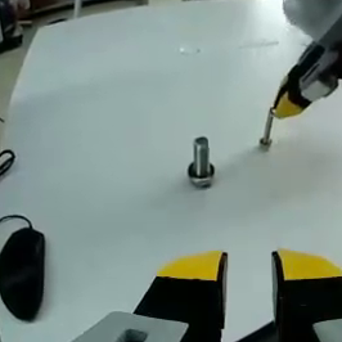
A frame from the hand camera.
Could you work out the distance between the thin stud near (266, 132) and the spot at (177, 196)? 162 millimetres
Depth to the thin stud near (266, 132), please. 380 millimetres
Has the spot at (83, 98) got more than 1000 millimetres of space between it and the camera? nope
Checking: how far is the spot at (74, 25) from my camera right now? 893 millimetres
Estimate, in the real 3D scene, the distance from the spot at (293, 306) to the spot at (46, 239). 321 millimetres
